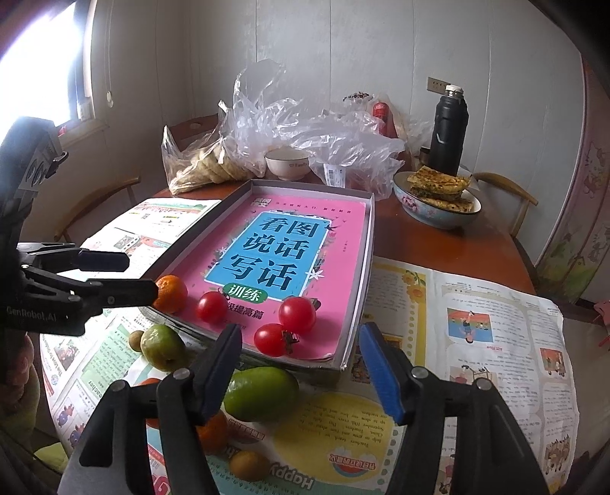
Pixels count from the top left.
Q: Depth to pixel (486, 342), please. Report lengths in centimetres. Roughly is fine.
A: Roughly 19 centimeters from the viewpoint.
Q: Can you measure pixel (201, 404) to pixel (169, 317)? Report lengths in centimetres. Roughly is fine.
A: It comes to 14 centimeters.
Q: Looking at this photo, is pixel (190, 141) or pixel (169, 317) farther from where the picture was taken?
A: Pixel (190, 141) lies farther out.
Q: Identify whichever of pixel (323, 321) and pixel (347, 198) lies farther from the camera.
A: Pixel (347, 198) is the more distant one.
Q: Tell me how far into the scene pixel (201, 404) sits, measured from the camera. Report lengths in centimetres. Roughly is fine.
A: Approximately 6 centimeters.
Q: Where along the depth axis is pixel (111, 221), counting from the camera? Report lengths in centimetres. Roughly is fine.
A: Close to 81 centimeters.
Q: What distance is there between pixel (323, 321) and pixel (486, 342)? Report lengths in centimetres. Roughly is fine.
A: roughly 19 centimeters
